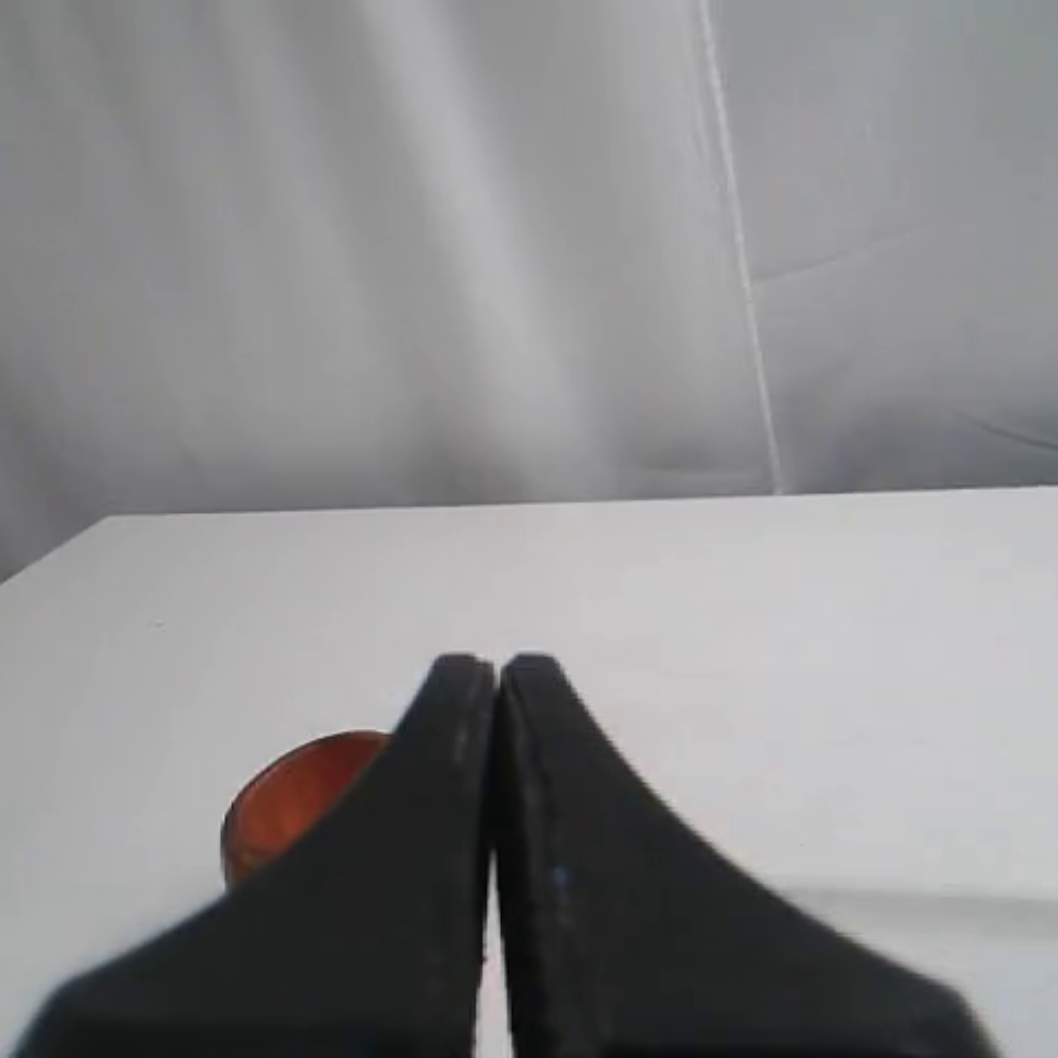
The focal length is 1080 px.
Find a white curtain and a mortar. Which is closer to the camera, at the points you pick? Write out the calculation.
White curtain: at (331, 245), depth ≈ 99.0 cm
Mortar: at (289, 801), depth ≈ 49.6 cm
Depths: 49.6 < 99.0
Closer: mortar
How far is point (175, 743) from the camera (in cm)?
75.7
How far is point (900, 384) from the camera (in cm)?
82.7
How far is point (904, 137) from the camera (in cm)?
75.3
